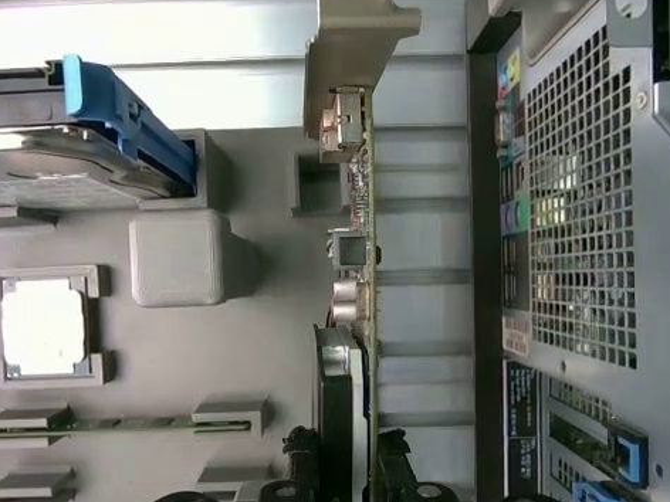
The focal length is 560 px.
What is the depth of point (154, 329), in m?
0.311
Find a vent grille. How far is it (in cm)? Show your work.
Location: (579, 114)
Endpoints: (578, 49), (584, 355)
Size in the image = √((584 − 578)² + (355 − 49)²) = 306 px
Actual size ≈ 11.2 cm
Depth = focal length × actual size / size in the image = 560 × 11.2 / 306 = 20.5 cm
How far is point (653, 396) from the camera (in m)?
0.159
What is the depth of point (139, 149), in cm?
20.1
